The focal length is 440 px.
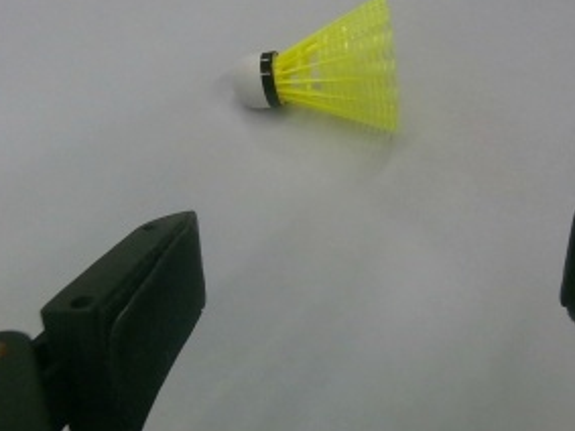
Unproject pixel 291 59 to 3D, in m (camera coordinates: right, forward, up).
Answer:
(0.002, 0.204, 0.072)

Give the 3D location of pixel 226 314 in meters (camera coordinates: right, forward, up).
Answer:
(-0.023, 0.177, -0.039)

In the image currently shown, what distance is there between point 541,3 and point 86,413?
0.35 metres

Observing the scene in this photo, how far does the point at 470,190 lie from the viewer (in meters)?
0.21

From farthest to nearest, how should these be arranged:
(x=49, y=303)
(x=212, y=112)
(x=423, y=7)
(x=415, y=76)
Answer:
(x=423, y=7) → (x=415, y=76) → (x=212, y=112) → (x=49, y=303)

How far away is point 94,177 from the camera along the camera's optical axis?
0.664 ft

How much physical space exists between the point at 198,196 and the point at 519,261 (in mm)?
150

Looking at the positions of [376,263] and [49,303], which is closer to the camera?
[49,303]

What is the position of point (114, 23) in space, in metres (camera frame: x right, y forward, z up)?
(-0.093, 0.248, 0.105)

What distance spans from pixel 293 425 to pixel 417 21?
0.24 metres

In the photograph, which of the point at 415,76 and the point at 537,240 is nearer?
the point at 537,240

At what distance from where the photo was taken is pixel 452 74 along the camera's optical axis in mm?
250

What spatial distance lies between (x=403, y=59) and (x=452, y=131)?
0.06 m

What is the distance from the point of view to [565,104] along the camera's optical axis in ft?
0.80

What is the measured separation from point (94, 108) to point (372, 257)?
0.15 m

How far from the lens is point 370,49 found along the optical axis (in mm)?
186

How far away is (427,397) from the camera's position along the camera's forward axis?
0.17 metres

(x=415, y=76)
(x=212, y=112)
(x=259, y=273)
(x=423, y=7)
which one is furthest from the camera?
(x=423, y=7)

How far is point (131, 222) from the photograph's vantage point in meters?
0.19

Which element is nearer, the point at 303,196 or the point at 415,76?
the point at 303,196

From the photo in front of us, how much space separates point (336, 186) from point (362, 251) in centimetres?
3.5

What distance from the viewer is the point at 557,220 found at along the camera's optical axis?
20.6 cm

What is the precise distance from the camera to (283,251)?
0.626ft
